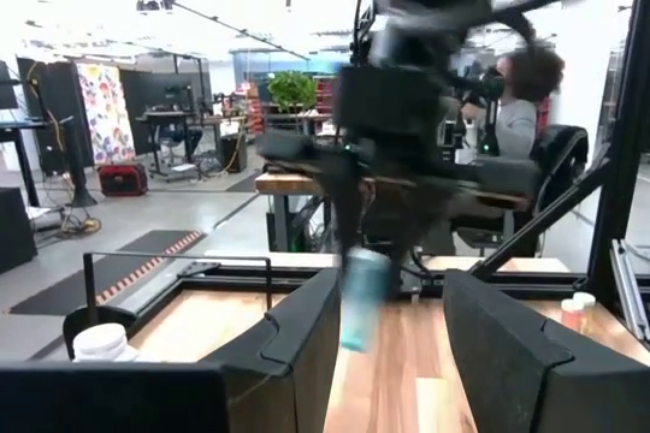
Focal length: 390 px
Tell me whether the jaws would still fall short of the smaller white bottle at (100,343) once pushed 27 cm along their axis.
No
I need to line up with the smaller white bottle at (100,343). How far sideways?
Just about 24.8 cm left.
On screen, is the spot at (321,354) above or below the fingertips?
In the camera image, the spot at (321,354) is below the fingertips.
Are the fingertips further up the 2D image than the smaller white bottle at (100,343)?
Yes.
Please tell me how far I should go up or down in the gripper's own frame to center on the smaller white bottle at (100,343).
Move 16.9 cm down.
